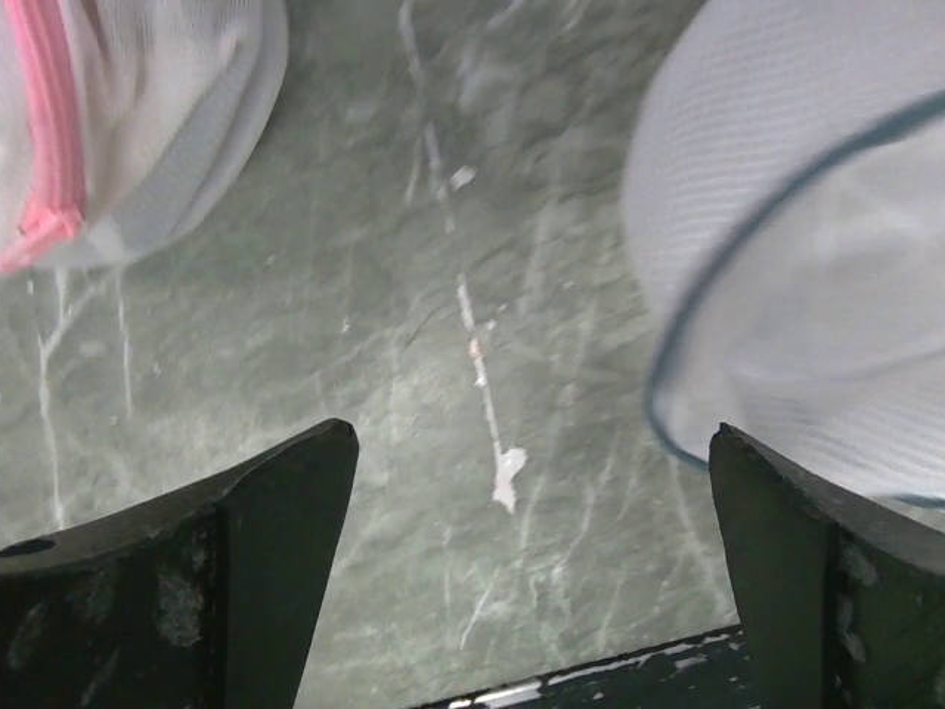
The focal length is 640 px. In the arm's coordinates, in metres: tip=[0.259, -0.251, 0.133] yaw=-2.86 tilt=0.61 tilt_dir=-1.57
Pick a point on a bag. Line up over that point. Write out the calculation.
Bag: pixel (104, 96)
Spot straight below the gripper: (485, 313)
Gap right in the picture ≈ -0.091 m
Gap up in the picture ≈ 0.073 m
Picture right, in the arm's axes = (cos(yaw), sin(yaw)) = (cos(-2.86), sin(-2.86)) = (-0.961, -0.278)
Picture up, in the arm's axes = (-sin(yaw), cos(yaw)) = (0.278, -0.961)
Move = gap right × picture right + gap up × picture up = -0.091 × (-0.961, -0.278) + 0.073 × (0.278, -0.961) = (0.108, -0.045) m
Target = tip + move = (0.259, -0.251) + (0.108, -0.045) = (0.367, -0.296) m
Distance to move = √(0.108² + (-0.045)²) = 0.117 m
Already lined up (within 0.02 m)? 0.117 ≥ 0.02, so no
